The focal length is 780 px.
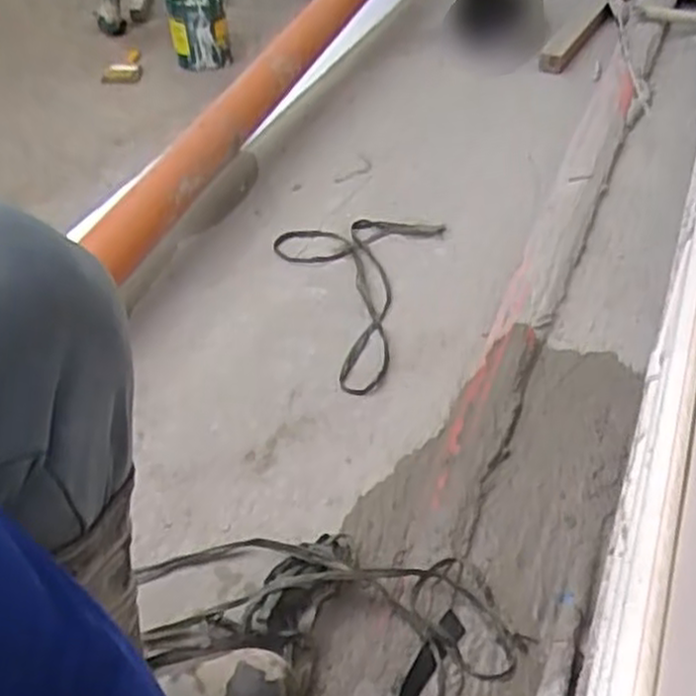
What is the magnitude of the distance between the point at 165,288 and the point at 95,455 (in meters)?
0.770

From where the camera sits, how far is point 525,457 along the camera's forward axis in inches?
36.02

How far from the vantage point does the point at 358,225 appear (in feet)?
4.229

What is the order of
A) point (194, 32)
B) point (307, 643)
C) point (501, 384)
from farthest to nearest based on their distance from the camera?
1. point (194, 32)
2. point (501, 384)
3. point (307, 643)

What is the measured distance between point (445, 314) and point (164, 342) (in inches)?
15.78

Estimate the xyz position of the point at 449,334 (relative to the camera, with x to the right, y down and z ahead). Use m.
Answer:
(0.146, -0.020, 1.106)

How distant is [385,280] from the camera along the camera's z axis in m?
1.159

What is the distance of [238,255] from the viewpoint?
1256mm

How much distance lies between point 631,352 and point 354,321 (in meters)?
0.386

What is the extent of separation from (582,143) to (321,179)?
465 mm

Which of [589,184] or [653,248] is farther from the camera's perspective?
[589,184]

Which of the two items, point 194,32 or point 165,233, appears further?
point 194,32

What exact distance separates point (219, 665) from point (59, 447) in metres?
0.351

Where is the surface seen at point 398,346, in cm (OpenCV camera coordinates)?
(7.1, -0.3, 109.1)

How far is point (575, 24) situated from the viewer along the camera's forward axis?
210.0 centimetres

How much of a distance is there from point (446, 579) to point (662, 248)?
2.187 feet

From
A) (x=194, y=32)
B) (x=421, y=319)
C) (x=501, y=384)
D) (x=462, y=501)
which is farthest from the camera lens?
(x=194, y=32)

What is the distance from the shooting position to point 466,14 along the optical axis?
6.765 feet

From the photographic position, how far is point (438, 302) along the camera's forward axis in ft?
3.806

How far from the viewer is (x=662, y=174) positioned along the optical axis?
1328mm

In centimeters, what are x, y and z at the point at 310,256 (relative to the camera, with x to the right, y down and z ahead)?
(-6.0, -14.7, 126.4)

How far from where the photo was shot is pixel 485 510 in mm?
865

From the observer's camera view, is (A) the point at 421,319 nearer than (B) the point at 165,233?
Yes
